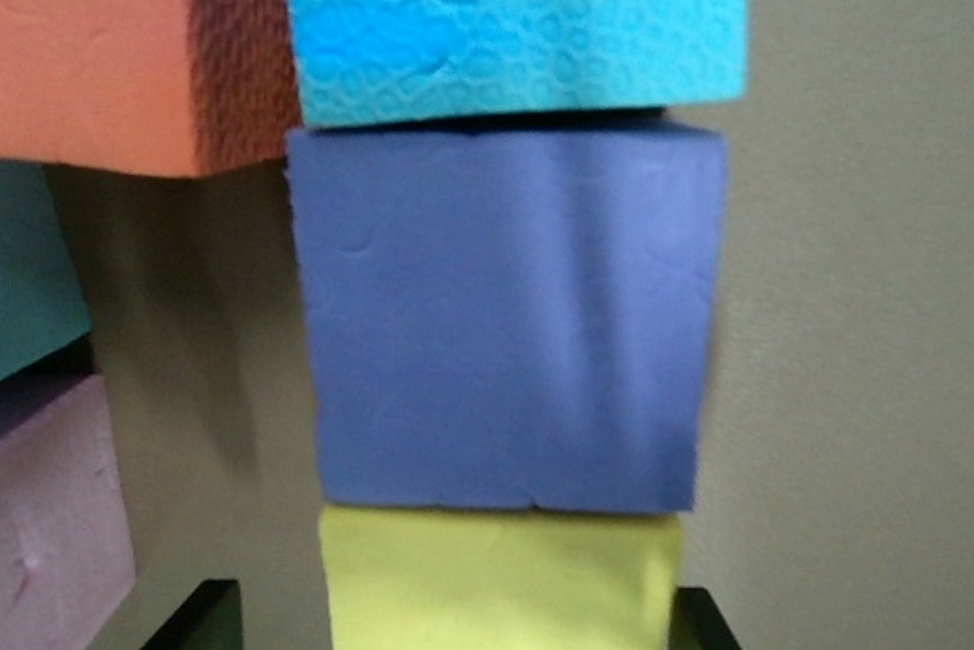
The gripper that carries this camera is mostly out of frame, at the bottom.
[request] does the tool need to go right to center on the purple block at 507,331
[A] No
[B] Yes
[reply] B
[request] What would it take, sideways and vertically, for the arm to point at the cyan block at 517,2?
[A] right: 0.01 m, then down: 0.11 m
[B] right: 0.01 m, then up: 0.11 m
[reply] B
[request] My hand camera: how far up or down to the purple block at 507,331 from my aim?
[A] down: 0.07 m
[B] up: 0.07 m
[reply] B
